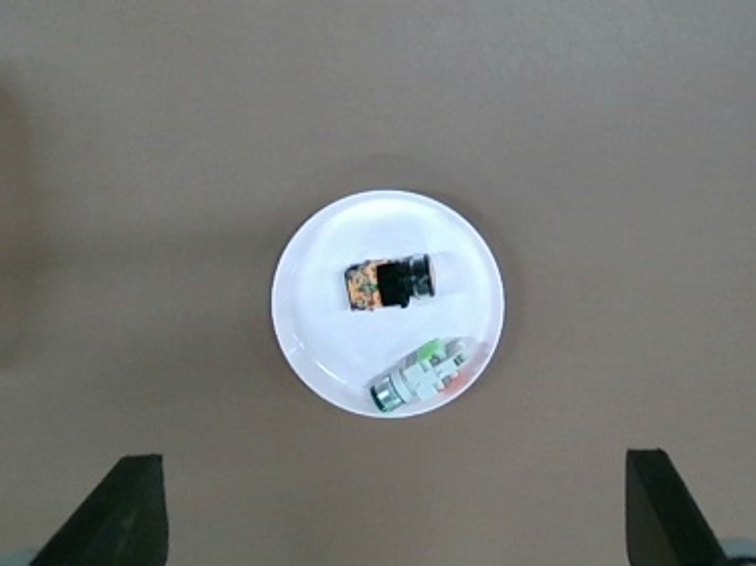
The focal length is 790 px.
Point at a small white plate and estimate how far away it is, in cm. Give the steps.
Pixel: (335, 345)
Edges: (272, 304), (503, 304)
Size in pixels = 503 - 272 = 231 px
Real size: about 18.4 cm
Distance from the camera = focal length * real size / size in pixels = 790 * 18.4 / 231 = 62.9 cm
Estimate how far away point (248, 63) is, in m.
0.62
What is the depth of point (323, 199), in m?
0.63
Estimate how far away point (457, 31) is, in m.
0.62
